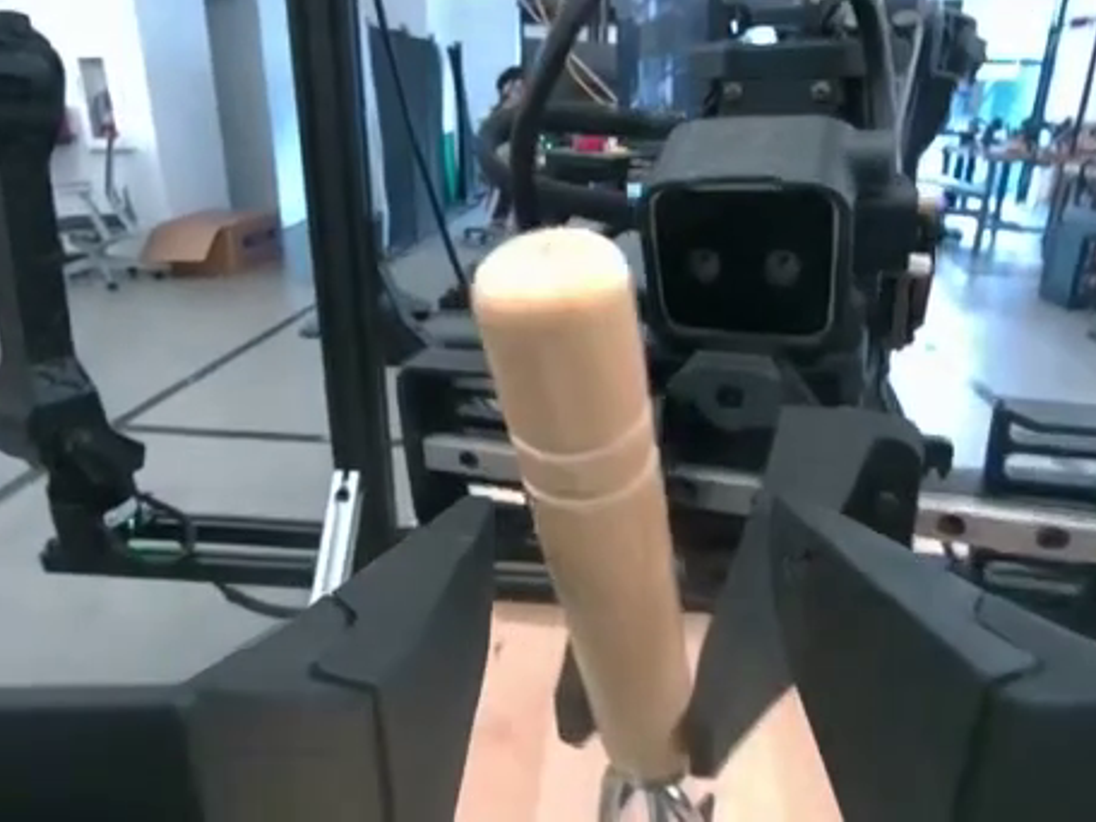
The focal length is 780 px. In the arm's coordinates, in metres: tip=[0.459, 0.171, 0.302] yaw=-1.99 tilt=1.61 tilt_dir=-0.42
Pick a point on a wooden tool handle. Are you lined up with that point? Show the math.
Wooden tool handle: at (556, 313)
Spot straight below the gripper: (633, 639)
Gap right in the picture: about -0.011 m
Gap up in the picture: about -0.012 m (measured in the arm's xy plane; from this camera angle, the point appears above the landing spot)
Picture right, in the arm's axes = (cos(yaw), sin(yaw)) = (cos(-1.99), sin(-1.99)) = (-0.407, -0.913)
Picture up, in the arm's axes = (-sin(yaw), cos(yaw)) = (0.913, -0.407)
Move = gap right * picture right + gap up * picture up = -0.011 * (-0.407, -0.913) + (-0.012) * (0.913, -0.407) = (-0.006, 0.015) m
New position = tip + move = (0.459, 0.171) + (-0.006, 0.015) = (0.453, 0.186) m
Length of the move = sqrt((-0.006)^2 + 0.015^2) = 0.016 m
Lined up (within 0.02 m)? 0.016 < 0.02, so yes
